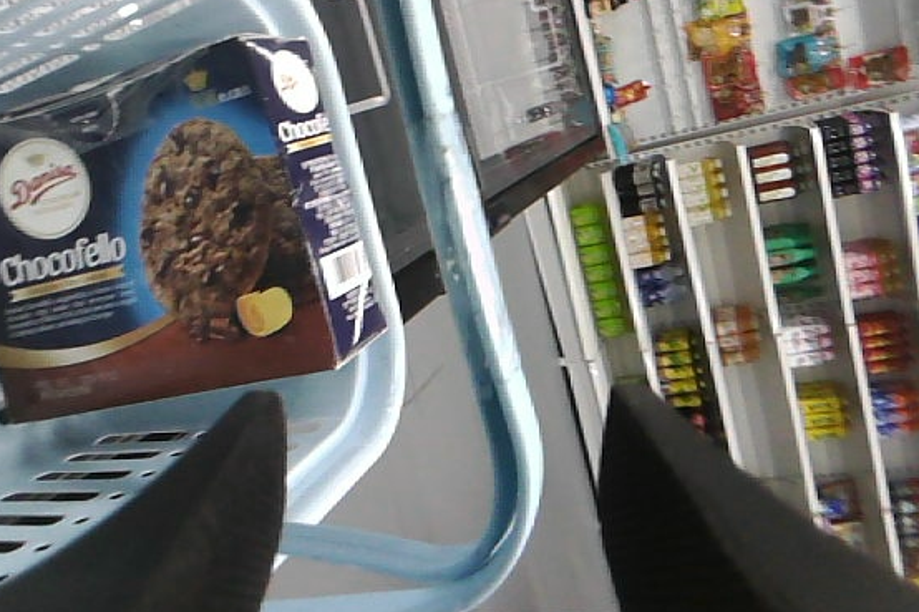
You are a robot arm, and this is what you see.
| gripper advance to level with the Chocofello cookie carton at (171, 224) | 19 cm. |
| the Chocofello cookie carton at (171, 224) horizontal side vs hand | Left. |
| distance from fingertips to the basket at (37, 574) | 6 cm. |
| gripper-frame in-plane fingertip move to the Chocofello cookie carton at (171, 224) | Left: 10 cm, down: 4 cm. |
